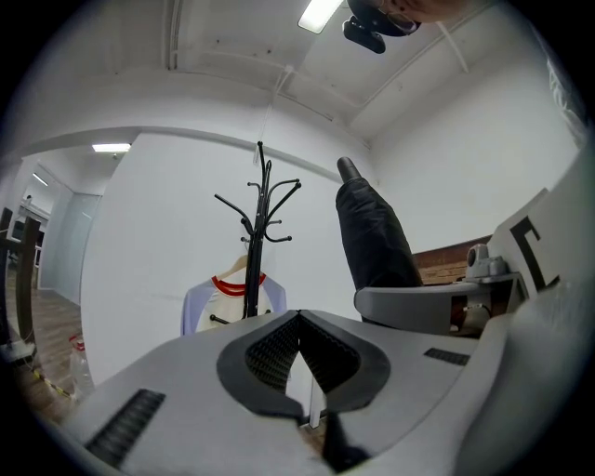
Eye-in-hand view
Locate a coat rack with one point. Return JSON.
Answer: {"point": [257, 222]}
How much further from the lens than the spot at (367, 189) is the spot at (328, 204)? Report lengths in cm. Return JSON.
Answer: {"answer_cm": 107.5}
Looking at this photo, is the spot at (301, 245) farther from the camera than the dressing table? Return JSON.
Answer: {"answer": null}
